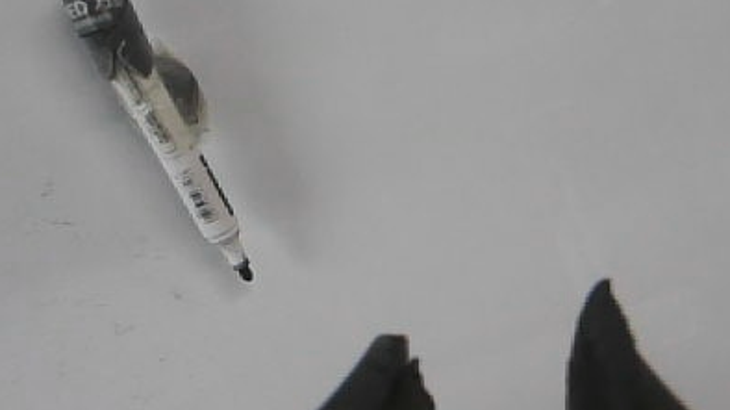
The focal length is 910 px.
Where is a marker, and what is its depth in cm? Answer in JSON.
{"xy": [156, 88], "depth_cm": 33.6}
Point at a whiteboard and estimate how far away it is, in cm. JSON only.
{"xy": [630, 38], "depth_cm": 41.0}
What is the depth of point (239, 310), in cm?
39.5
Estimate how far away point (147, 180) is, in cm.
36.8
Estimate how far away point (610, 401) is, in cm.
9.4
